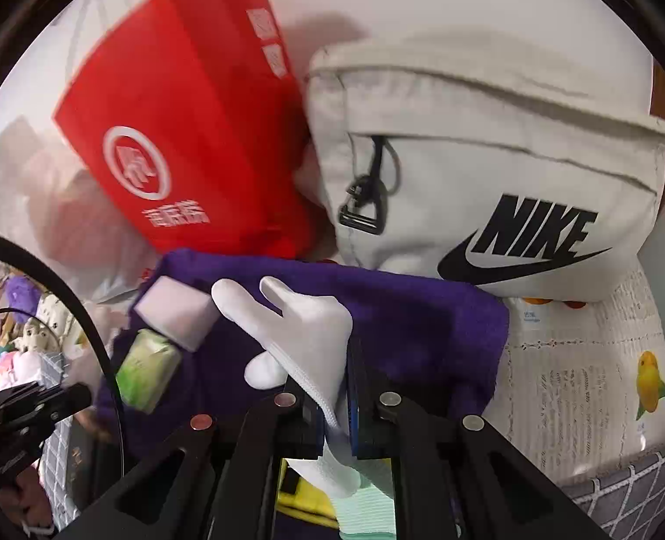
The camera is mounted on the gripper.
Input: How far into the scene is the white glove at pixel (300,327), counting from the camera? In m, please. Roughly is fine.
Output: Roughly 0.11 metres
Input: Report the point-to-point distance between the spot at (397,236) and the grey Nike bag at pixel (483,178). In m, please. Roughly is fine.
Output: Roughly 0.07 metres
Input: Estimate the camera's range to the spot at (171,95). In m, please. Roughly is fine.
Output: Roughly 0.12 metres
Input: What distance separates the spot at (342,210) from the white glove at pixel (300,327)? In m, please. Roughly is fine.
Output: Roughly 0.10 metres
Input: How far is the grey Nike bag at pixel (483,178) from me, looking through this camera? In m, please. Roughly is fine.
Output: Roughly 0.13 metres
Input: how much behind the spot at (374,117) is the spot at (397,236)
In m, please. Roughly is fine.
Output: Roughly 0.03 metres
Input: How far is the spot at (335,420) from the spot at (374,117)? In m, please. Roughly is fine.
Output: Roughly 0.16 metres
